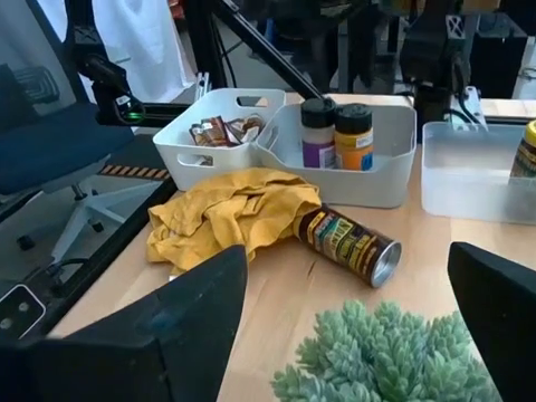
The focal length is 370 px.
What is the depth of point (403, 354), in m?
0.160
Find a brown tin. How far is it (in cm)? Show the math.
Pixel: (347, 246)
Opposite edges: (299, 221), (394, 270)
Apparent size = √((394 - 299)² + (270 - 221)²) = 107 px
Real size ≈ 11.0 cm
Depth = focal length · real size / apparent size = 370 · 11.0 / 107 = 38.0 cm
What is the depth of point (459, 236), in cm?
41.2
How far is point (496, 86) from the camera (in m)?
2.291
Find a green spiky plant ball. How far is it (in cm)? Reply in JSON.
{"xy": [384, 352], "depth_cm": 16.1}
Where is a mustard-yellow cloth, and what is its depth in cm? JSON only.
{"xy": [233, 218], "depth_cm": 37.6}
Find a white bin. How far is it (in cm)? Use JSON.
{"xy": [384, 178], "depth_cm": 42.9}
